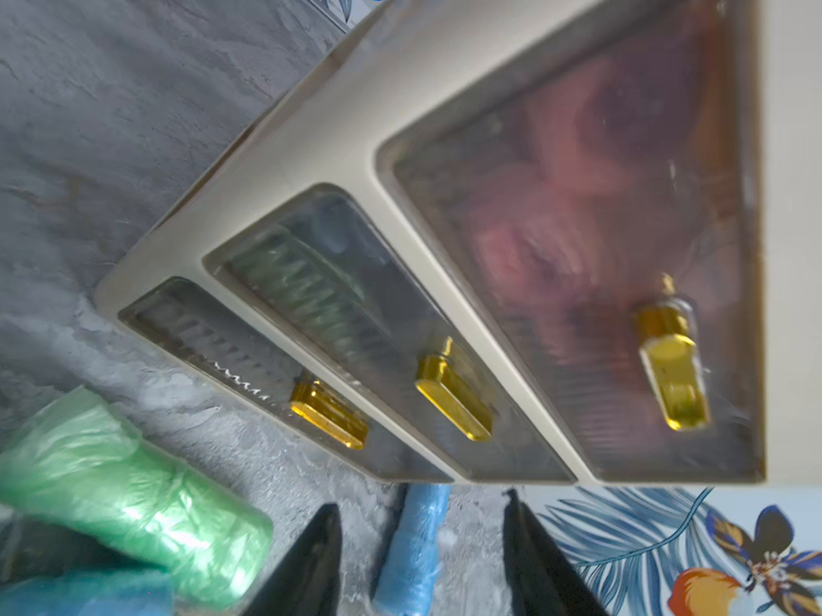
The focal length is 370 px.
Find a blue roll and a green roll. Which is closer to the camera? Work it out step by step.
Blue roll: pixel (409, 570), depth ≈ 25.7 cm
Green roll: pixel (77, 471), depth ≈ 12.4 cm
Depths: 12.4 < 25.7
Closer to the camera: green roll
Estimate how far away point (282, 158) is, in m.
0.091
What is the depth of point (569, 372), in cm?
13.3
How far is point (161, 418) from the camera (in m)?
0.177
